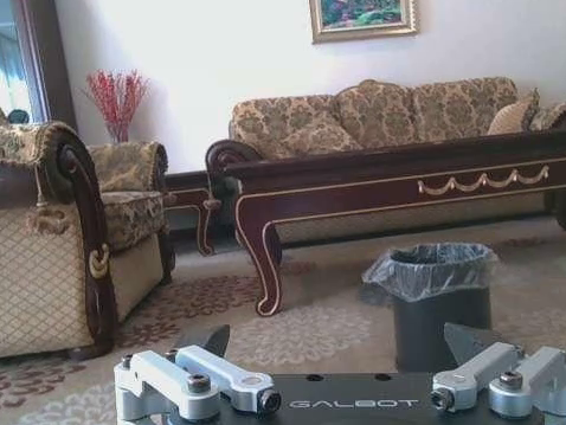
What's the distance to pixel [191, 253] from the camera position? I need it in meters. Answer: Around 2.961m.
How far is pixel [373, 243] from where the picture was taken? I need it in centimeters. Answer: About 260.2cm.
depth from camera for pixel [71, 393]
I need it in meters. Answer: 1.150m, roughly.
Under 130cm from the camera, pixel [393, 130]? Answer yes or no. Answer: No
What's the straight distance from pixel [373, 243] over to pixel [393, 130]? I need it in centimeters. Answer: About 100.6cm.
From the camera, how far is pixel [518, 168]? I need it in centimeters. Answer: It's roughly 151.3cm from the lens.
